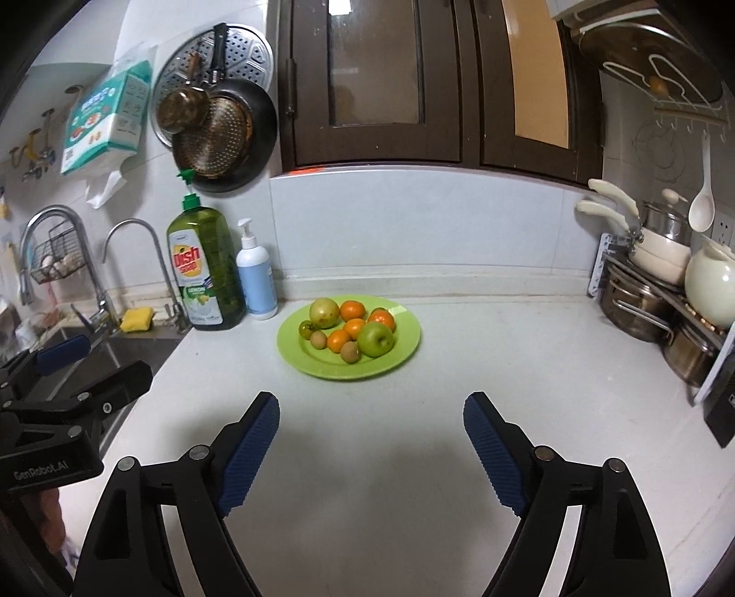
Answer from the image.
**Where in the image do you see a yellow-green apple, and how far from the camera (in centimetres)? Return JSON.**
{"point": [324, 312], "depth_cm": 44.2}

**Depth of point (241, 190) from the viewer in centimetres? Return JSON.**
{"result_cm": 46.2}

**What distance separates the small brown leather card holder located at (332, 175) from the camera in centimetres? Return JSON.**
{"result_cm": null}

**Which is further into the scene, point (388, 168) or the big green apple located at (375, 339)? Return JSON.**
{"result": "point (388, 168)"}

